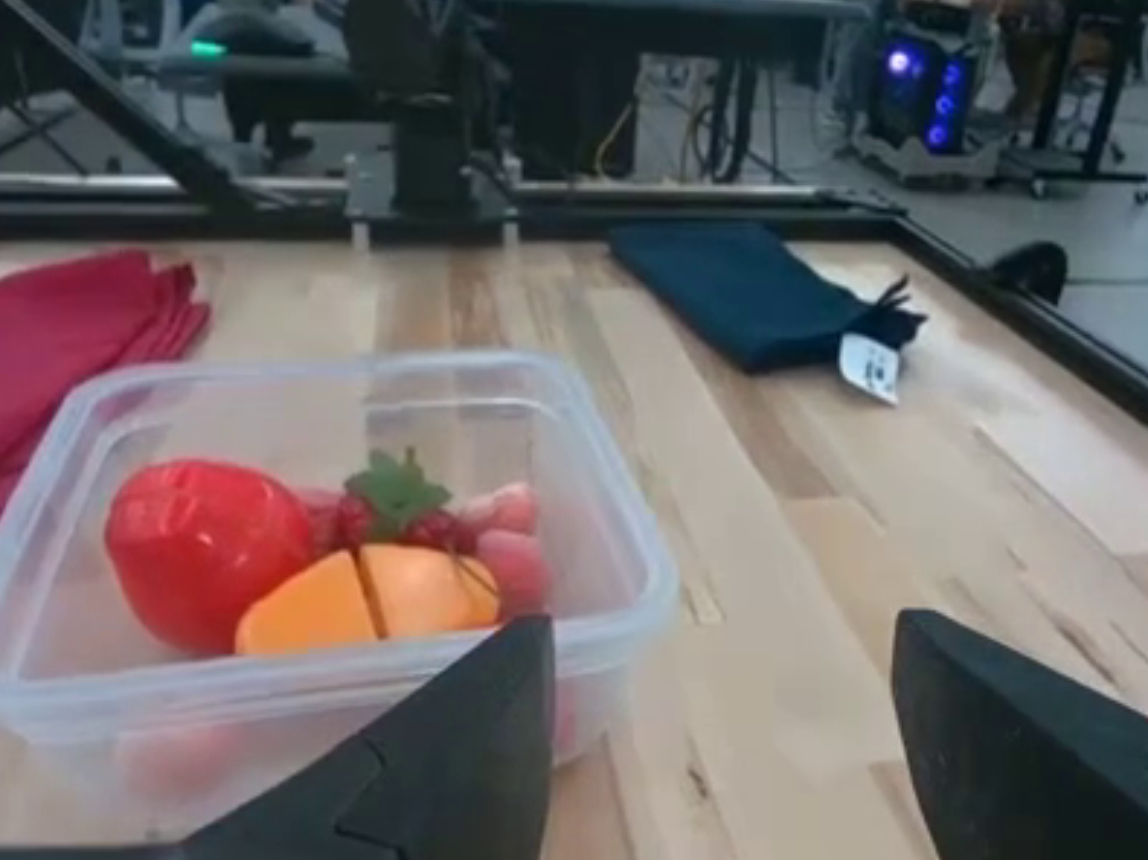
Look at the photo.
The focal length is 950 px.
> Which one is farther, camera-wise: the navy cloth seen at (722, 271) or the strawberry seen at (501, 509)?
Probably the navy cloth.
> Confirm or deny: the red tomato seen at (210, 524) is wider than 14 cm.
nope
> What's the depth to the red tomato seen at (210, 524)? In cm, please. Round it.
I'd estimate 28 cm.
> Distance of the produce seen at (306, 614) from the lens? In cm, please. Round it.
Roughly 27 cm from the viewpoint.
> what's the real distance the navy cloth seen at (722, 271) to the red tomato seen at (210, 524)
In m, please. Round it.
Somewhere around 0.42 m.
